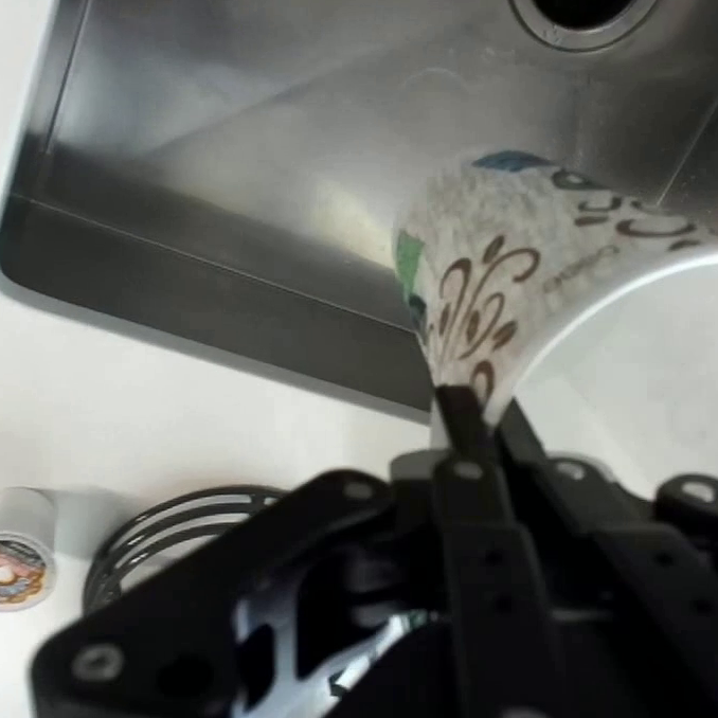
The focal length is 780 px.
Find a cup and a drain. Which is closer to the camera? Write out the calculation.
Cup: pixel (670, 340), depth ≈ 19.8 cm
Drain: pixel (581, 9), depth ≈ 51.6 cm
Compare the depths: 19.8 < 51.6
Answer: cup
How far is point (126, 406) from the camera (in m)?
0.399
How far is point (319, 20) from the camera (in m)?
0.491
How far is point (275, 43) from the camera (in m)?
0.493
